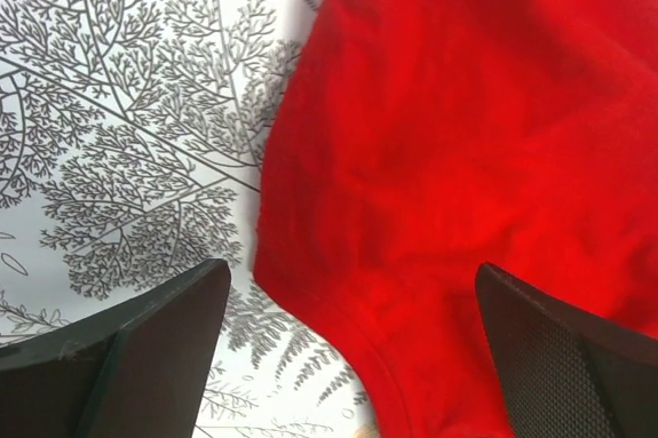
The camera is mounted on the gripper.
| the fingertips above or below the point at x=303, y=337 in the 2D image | above |
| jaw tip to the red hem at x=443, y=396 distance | 11.3 cm |
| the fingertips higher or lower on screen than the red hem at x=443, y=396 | higher |
